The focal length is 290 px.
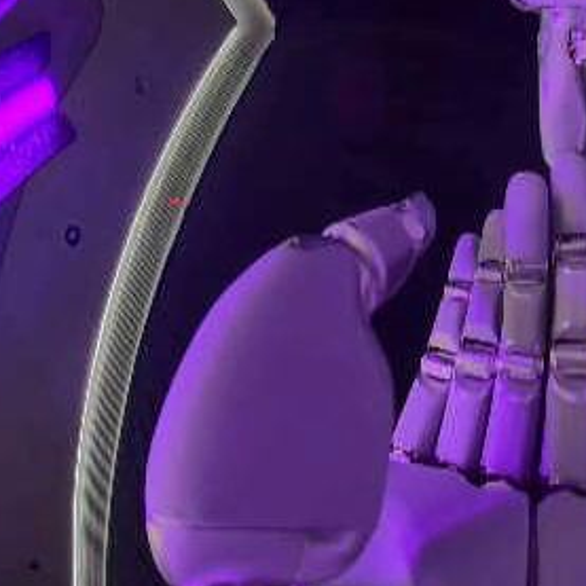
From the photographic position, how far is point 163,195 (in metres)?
1.482

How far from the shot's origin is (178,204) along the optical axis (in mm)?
1515

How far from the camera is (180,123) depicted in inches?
61.34

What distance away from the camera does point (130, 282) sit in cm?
133.4

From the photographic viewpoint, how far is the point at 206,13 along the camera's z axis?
1.677m

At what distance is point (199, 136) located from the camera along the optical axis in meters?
1.605

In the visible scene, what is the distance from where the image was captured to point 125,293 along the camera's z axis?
1.317 metres
